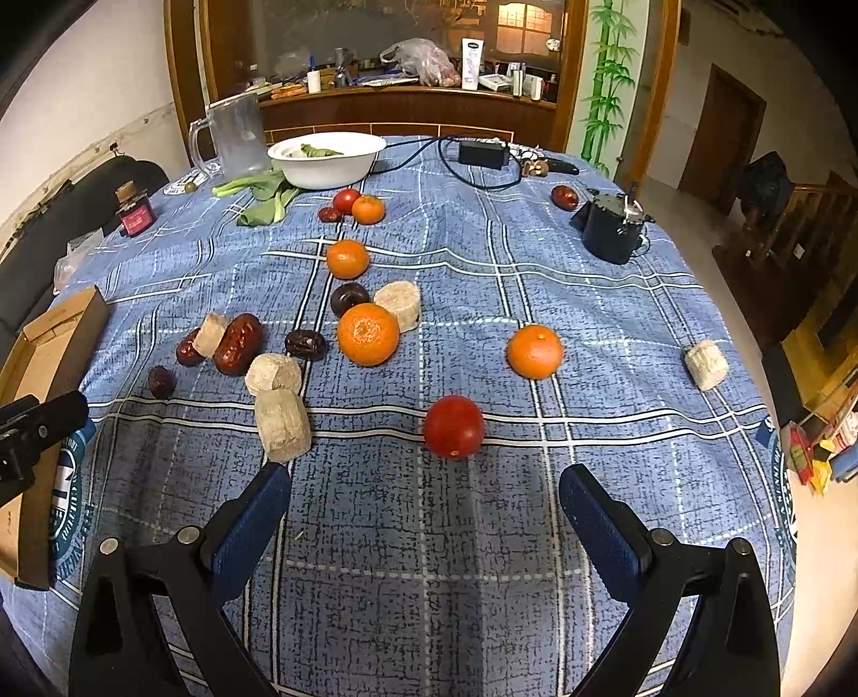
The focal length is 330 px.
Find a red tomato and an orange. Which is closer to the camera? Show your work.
Red tomato: pixel (454, 429), depth ≈ 15.1 cm
Orange: pixel (368, 330), depth ≈ 18.3 cm
Depths: 15.1 < 18.3
Closer: red tomato
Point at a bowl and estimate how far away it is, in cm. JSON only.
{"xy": [335, 170], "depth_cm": 32.2}
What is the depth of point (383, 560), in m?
0.133
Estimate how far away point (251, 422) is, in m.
0.175
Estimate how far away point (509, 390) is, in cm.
19.1
